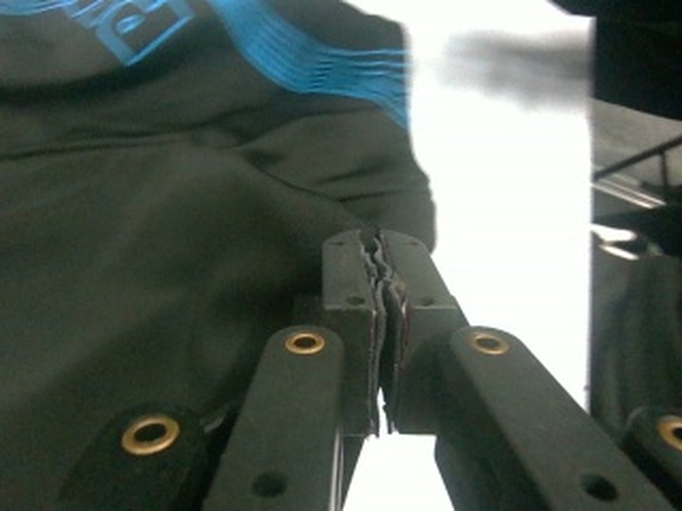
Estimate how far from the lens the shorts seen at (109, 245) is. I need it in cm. 18.2
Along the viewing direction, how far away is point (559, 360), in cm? 20.0
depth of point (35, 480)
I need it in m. 0.135
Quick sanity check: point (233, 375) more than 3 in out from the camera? yes
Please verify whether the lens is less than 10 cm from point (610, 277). no
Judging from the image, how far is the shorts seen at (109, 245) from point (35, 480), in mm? 85
